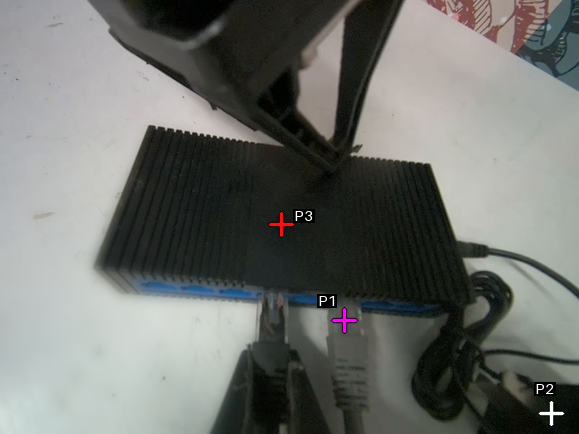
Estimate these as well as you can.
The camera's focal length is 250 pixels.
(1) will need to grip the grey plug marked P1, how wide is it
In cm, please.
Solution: 1.4 centimetres.
